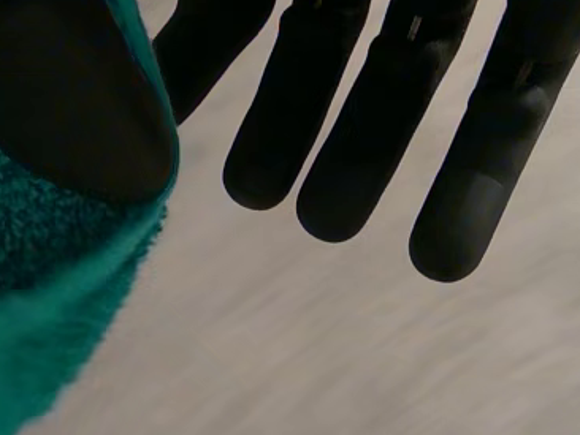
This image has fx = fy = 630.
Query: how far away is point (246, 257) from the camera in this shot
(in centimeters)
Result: 39.8 centimeters
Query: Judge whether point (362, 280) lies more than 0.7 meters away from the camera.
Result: no
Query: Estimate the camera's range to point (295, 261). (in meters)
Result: 0.398 meters
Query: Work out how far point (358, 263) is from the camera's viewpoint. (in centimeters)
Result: 39.8 centimeters
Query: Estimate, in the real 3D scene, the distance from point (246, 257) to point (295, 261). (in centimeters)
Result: 3.1 centimeters
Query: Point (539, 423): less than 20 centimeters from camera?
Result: no
